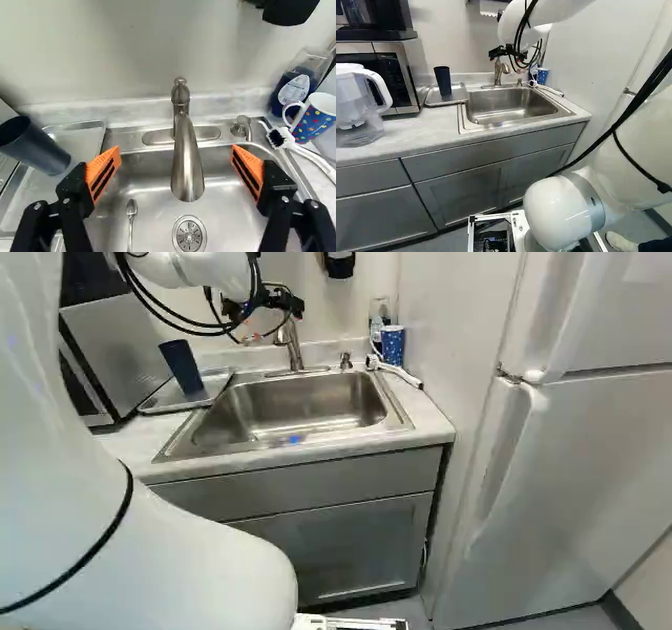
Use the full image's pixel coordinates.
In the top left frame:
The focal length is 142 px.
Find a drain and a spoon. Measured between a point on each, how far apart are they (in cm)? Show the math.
Drain: at (190, 235), depth ≈ 46.7 cm
Spoon: at (131, 209), depth ≈ 50.1 cm
Offset across the image ≈ 21.6 cm
Depth offset = 50.1 - 46.7 = 3.4 cm
Total distance = sqrt(offset across the image^2 + depth offset^2) = sqrt(21.6^2 + 3.4^2) = 21.9 cm
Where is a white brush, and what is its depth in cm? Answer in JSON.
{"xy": [319, 164], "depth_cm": 37.5}
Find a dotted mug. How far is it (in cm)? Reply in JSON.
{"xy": [316, 118], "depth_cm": 35.1}
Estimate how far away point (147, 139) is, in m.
0.463
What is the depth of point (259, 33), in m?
0.355
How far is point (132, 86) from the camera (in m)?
0.447
